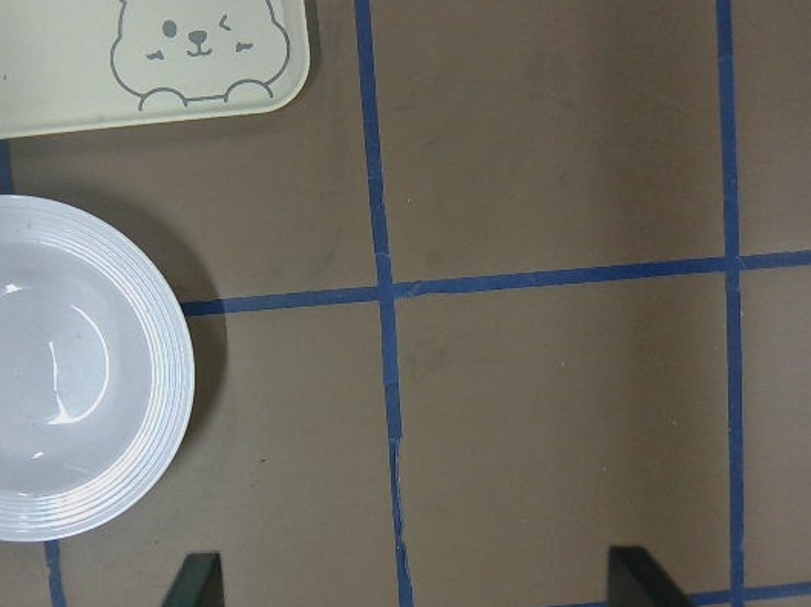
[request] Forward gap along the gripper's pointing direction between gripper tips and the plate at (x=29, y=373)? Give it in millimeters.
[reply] About 319 mm.
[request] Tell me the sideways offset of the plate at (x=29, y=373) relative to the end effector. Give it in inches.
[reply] Estimate: 9.3 in to the left.
